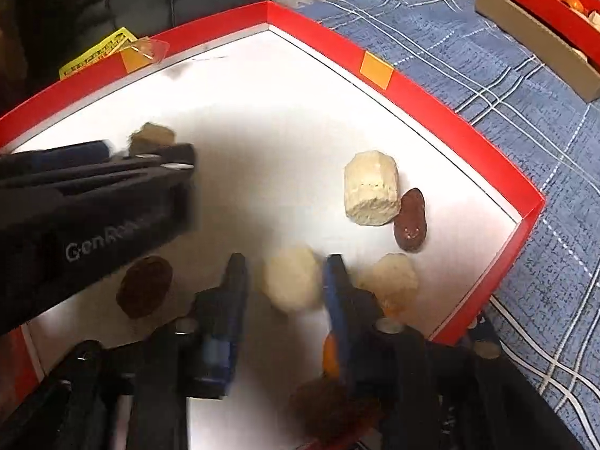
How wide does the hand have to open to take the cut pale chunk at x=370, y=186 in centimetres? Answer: 2.5cm
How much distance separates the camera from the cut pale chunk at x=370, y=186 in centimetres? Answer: 14.0cm
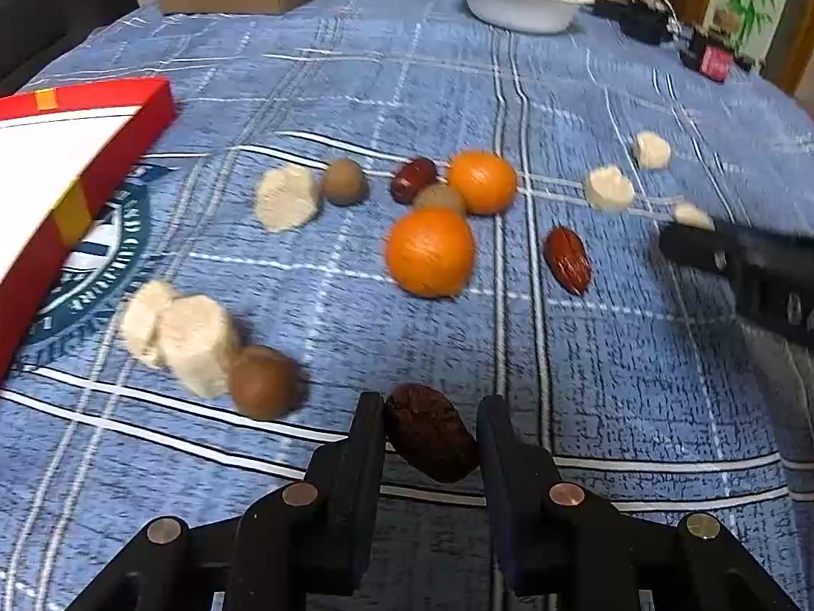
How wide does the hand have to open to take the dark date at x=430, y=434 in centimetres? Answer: 1.9cm
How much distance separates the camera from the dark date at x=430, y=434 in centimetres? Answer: 11.1cm
